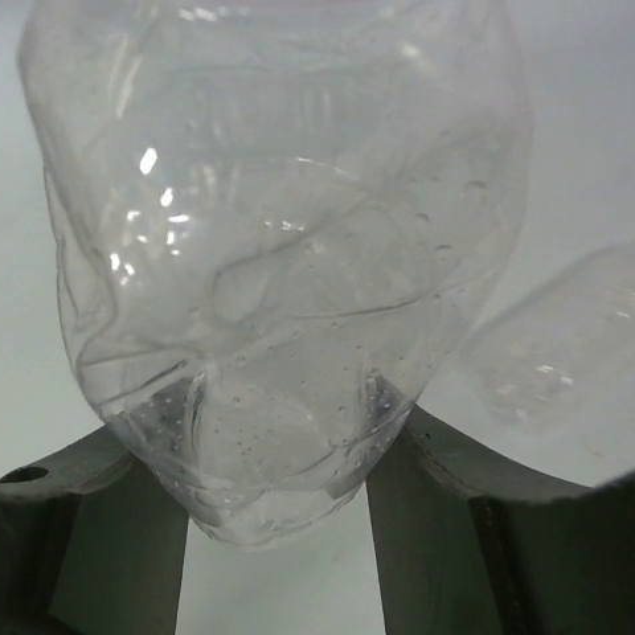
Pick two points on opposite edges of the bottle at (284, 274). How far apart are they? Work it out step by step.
Real size ≈ 30.5 cm
Opposite edges: (60, 274), (496, 274)
Size in the image = 496 − 60 = 436 px
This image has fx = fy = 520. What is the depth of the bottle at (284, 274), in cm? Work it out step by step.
Depth = focal length × real size / size in the image = 520 × 30.5 / 436 = 36.4 cm
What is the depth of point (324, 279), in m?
0.361
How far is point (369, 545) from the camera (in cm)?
29.6
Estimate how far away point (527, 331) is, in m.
0.356
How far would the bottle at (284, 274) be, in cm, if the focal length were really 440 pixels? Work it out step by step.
Depth = focal length × real size / size in the image = 440 × 30.5 / 436 = 30.8 cm
